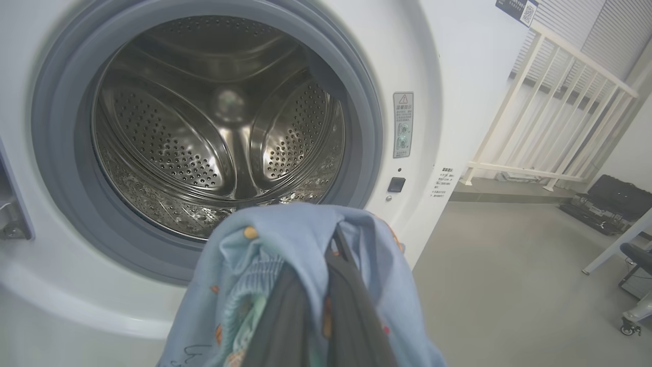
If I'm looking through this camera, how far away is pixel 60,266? ~0.240 meters.
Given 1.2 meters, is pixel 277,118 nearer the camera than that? Yes.
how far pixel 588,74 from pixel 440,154 ~2.042 meters.
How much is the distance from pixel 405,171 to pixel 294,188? ~0.390 meters.
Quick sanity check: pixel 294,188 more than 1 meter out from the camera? No.
